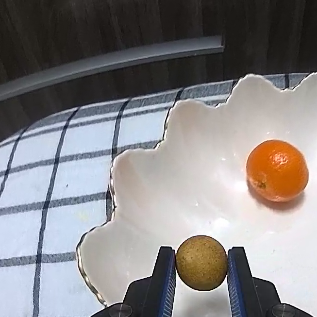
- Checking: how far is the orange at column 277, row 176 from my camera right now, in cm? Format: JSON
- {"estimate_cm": 19.9}
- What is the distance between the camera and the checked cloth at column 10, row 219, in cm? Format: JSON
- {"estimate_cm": 23.0}
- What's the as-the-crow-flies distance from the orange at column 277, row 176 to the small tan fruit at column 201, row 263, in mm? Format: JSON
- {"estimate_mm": 107}
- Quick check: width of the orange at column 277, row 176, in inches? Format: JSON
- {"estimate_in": 1.8}
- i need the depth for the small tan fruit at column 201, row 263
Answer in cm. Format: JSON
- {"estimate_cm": 11.2}
